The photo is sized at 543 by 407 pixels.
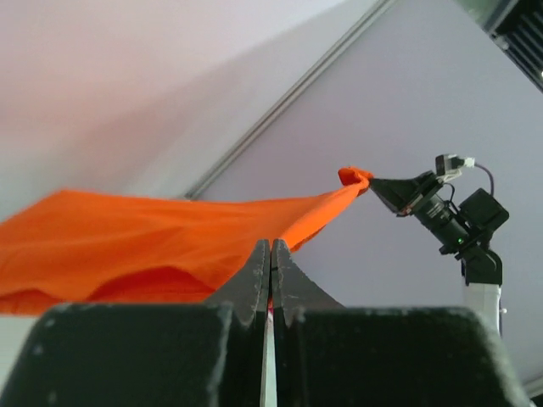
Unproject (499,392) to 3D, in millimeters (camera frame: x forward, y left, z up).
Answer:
(29, -20, -17)

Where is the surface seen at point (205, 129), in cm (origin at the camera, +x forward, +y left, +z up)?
(82.8, 17.2, 19.2)

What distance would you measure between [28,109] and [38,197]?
0.223 m

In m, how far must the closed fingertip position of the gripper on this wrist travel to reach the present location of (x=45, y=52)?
0.405

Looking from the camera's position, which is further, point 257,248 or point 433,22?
point 433,22

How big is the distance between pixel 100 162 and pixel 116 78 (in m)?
0.210

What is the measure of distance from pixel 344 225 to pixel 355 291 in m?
0.206

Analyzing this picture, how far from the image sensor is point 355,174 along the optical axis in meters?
0.613

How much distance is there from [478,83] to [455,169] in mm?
376

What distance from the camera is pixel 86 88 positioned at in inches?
18.38

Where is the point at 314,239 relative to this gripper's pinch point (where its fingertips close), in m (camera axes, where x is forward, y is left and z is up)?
(0.895, -0.127, -0.087)

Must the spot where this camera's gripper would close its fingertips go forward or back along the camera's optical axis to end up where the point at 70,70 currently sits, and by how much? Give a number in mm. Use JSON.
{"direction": "forward", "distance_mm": 276}

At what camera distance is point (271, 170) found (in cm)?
105.9

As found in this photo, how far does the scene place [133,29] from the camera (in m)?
0.438

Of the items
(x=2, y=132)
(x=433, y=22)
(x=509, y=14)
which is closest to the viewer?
(x=2, y=132)

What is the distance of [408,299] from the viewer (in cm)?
96.9

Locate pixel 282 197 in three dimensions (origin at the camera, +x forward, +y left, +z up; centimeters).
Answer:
(106.1, -2.7, 2.6)

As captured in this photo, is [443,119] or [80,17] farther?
[443,119]

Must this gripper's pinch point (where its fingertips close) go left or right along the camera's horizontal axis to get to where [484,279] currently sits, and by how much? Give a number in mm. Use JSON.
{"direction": "right", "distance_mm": 385}

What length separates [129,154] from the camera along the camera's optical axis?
0.684 m

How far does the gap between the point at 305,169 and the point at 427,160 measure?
343mm

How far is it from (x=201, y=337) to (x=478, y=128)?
3.274 feet

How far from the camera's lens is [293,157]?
1.029m

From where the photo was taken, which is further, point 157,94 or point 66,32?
point 157,94

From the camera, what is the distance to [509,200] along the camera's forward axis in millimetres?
848

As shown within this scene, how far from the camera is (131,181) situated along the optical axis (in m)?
0.789

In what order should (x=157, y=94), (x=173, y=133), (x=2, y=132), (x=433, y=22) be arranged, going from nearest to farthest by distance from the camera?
1. (x=2, y=132)
2. (x=157, y=94)
3. (x=173, y=133)
4. (x=433, y=22)
